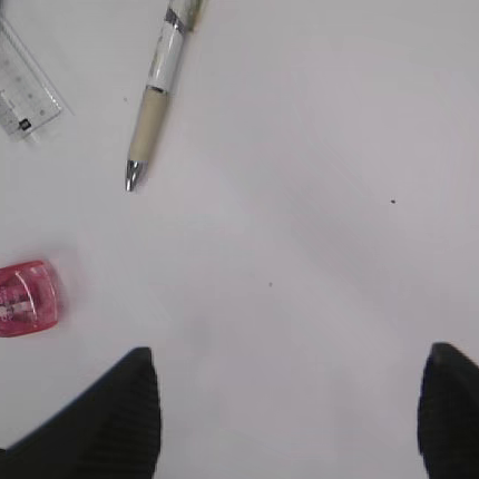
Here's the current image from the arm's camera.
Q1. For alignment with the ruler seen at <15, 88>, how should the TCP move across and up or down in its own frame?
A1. Move 138 millimetres left and 30 millimetres up to align with the ruler seen at <15, 88>.

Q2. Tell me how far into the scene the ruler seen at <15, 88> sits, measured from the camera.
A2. 286 millimetres from the camera.

